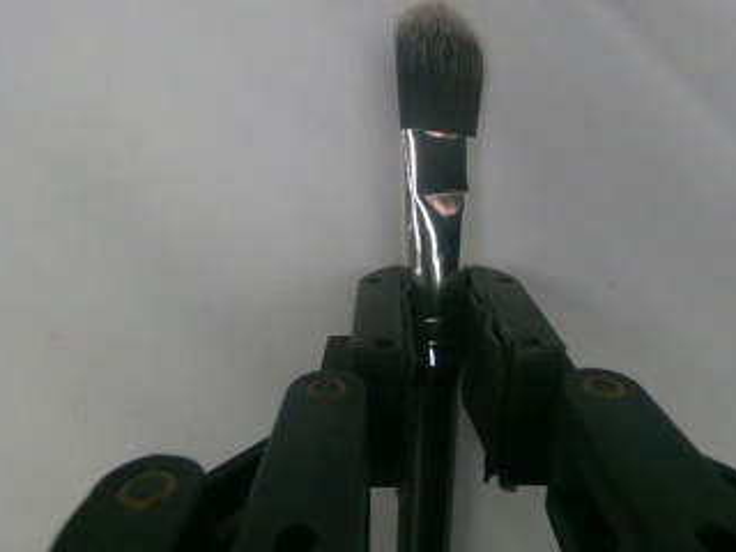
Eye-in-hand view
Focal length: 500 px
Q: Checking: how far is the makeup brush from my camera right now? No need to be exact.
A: About 9 cm
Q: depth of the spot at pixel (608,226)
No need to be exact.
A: About 11 cm
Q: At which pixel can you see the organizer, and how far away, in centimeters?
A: I don't see the organizer anywhere in the frame.
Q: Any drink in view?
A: No
